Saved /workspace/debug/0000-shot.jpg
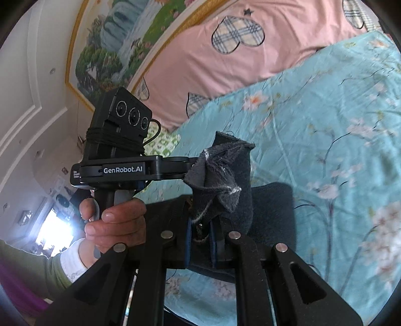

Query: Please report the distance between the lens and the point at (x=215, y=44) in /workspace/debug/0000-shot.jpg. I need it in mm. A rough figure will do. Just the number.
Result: 451
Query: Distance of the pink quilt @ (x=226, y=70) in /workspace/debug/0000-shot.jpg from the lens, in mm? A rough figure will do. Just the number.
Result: 512
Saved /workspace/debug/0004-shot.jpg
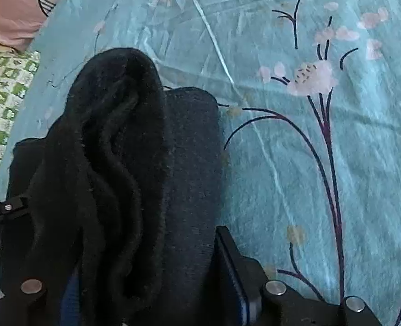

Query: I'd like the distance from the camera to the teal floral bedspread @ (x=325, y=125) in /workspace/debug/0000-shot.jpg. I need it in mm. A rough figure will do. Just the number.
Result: 184
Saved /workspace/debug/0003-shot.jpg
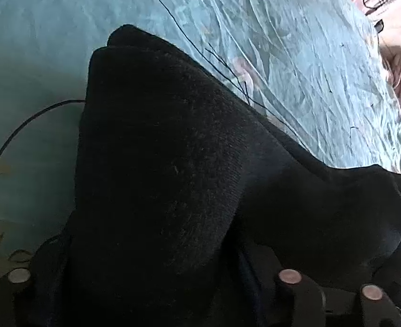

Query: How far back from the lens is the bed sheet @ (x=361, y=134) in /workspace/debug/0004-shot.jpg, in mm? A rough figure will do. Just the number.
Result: 95
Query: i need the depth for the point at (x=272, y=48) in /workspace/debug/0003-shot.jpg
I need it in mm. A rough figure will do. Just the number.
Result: 285
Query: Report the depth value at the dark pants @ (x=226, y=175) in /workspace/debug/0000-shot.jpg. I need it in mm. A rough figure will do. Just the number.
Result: 101
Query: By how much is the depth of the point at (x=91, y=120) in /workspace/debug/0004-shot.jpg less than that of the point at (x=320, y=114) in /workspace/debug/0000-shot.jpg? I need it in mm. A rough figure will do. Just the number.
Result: 105
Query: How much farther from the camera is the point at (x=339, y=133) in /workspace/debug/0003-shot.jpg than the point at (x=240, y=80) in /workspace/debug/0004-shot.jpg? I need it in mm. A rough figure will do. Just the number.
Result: 157
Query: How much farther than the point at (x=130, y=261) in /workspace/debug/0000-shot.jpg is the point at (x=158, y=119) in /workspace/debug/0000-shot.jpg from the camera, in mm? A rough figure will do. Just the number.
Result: 758
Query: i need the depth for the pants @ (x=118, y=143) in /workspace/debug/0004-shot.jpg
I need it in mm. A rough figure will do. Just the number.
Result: 107
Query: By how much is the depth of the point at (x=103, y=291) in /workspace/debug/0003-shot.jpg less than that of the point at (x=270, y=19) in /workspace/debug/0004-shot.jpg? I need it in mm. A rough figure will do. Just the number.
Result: 76
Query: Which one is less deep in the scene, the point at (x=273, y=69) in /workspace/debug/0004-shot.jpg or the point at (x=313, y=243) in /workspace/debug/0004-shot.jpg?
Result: point at (x=313, y=243) in /workspace/debug/0004-shot.jpg
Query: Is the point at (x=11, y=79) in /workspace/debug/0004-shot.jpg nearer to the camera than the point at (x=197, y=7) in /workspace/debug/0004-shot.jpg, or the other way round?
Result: point at (x=197, y=7) in /workspace/debug/0004-shot.jpg
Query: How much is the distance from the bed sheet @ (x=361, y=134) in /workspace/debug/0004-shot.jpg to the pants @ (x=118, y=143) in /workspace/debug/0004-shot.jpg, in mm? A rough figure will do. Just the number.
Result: 95
